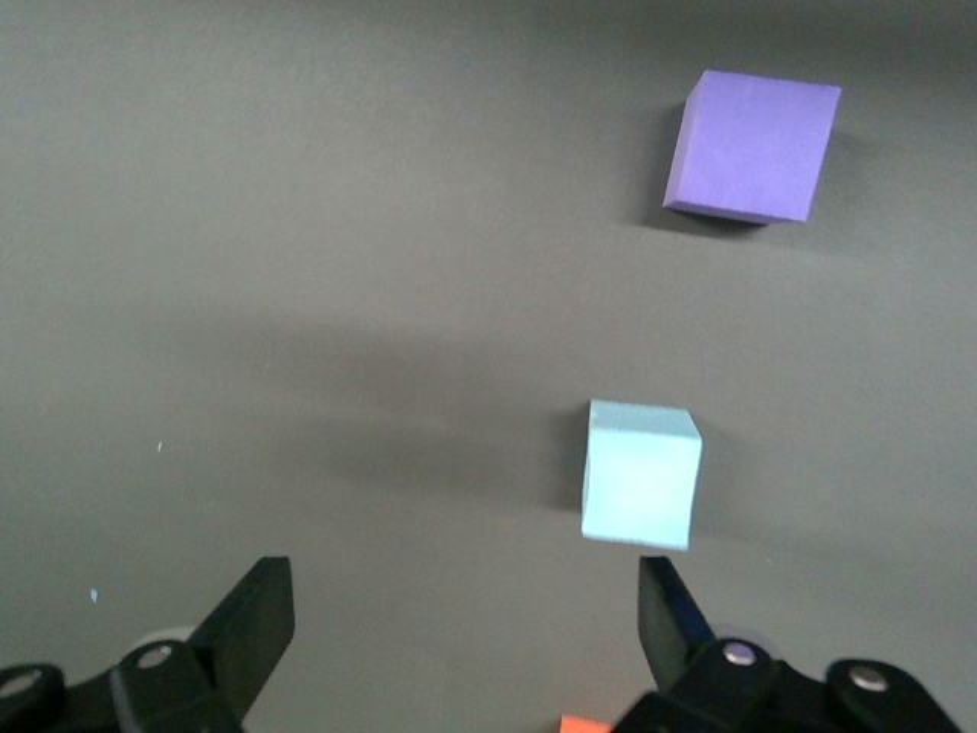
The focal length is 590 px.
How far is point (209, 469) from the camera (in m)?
0.432
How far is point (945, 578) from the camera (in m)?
0.359
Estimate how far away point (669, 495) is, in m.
0.317
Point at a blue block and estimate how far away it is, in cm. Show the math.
Pixel: (643, 474)
Edges: (632, 542), (647, 407)
Apparent size = sqrt((647 - 632)**2 + (542 - 407)**2) = 136 px
Real size ~ 7.9 cm
Distance = focal length * real size / apparent size = 590 * 7.9 / 136 = 34.3 cm
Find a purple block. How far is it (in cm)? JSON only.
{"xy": [753, 145], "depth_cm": 27.9}
